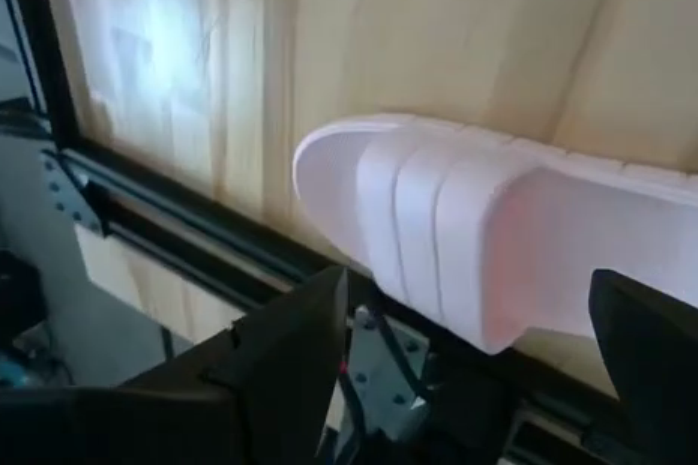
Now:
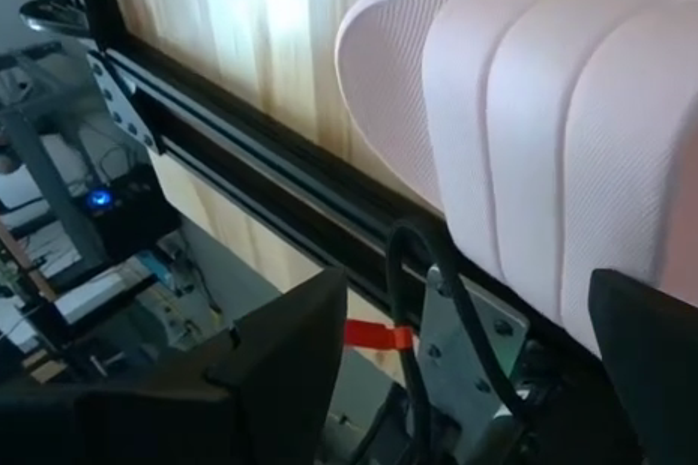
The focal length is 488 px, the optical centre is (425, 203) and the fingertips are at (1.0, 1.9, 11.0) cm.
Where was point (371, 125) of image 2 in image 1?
[318, 212]
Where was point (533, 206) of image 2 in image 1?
[424, 261]
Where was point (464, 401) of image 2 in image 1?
[385, 413]
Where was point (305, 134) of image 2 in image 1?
[252, 217]
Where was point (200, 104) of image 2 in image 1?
[159, 195]
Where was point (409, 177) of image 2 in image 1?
[344, 248]
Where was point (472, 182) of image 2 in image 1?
[390, 249]
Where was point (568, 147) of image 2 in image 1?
[437, 229]
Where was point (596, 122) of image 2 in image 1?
[448, 215]
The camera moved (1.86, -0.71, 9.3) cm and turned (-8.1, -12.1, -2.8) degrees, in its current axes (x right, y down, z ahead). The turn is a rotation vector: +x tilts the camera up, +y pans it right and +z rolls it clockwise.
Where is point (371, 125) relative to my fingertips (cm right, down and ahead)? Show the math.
In image 1: (318, 212)
Lens distortion: small
With the camera's turn undone = (318, 212) rotated by (8.1, 12.1, 2.8) degrees = (424, 140)
Shift in x = 424 - 371 = 53 px
Pixels from centre = 424 - 425 = -1 px
Depth = (focal length * move right - pixels from centre * move ahead) / shift = (488 * 1.86 - (-1) * 9.3) / 53 = (907.68 - (-9.3)) / 53 = 916.98 / 53 = 17.3 cm
Right of the camera = (x - centre x) * depth / focal length = (371 - 425) * 17.3 / 488 = -1.9 cm
Down from the camera = (y - centre y) * depth / focal length = (125 - 203) * 17.3 / 488 = -2.8 cm
Offset = (right, down, depth) - fingertips = (-1.9, -2.8, 17.3) - (1.0, 1.9, 11.0) = (-2.9, -4.7, 6.3) cm
Between the fingers? no
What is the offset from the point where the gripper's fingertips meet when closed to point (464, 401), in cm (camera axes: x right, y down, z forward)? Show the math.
In image 1: (385, 413)
Lens distortion: small
With the camera's turn undone = (385, 413) rotated by (8.1, 12.1, 2.8) degrees = (480, 336)
Shift in y = 336 - 401 = -65 px
Pixels from centre = 336 - 203 = 133 px
Depth = (focal length * move down - pixels from centre * move ahead) / shift = (488 * (-0.71) - 133 * 9.3) / (-65) = (-346.48 - 1236.9) / (-65) = -1583.38 / (-65) = 24.4 cm
Right of the camera = (x - centre x) * depth / focal length = (464 - 425) * 24.4 / 488 = 1.9 cm
Down from the camera = (y - centre y) * depth / focal length = (401 - 203) * 24.4 / 488 = 9.9 cm
Offset = (right, down, depth) - fingertips = (1.9, 9.9, 24.4) - (1.0, 1.9, 11.0) = (0.9, 8.0, 13.4) cm
Between the fingers? no
